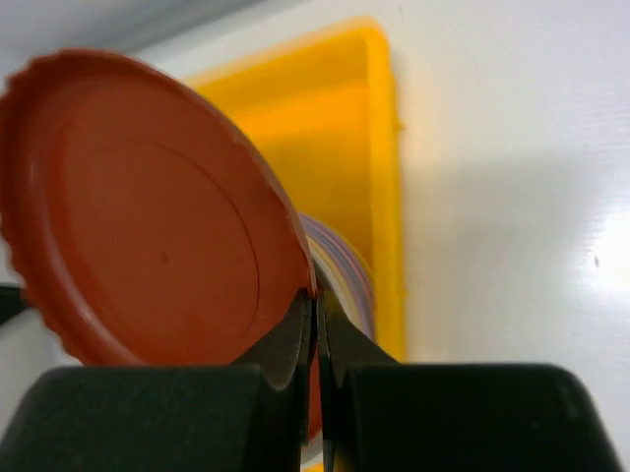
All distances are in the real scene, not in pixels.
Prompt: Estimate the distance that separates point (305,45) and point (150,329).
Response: About 22.0 cm

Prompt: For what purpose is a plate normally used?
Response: A plate is normally used for serving or holding food.

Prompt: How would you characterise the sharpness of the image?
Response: Somewhat blurry overall.

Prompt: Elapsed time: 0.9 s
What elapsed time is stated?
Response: 0.9 s

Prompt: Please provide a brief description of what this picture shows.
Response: A black gripper holds a reddish-brown plate with a scalloped edge over a yellow container holding other round, plate-like items, beside a white surface.

